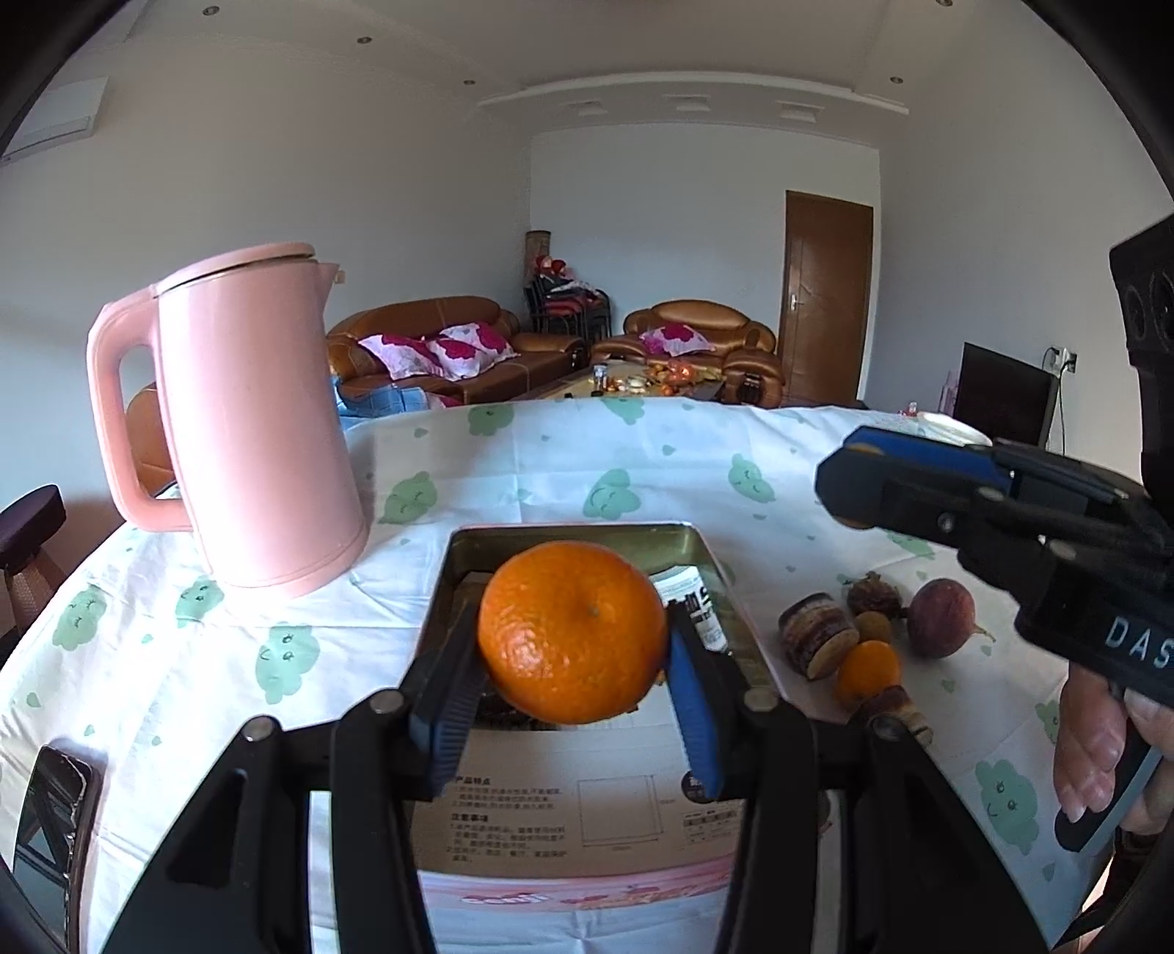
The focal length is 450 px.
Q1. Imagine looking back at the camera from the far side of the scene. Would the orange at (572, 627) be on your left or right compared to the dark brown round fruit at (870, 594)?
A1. right

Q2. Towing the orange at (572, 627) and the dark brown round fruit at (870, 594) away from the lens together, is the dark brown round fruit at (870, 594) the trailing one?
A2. no

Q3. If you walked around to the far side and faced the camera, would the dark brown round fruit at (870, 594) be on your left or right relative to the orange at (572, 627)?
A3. left

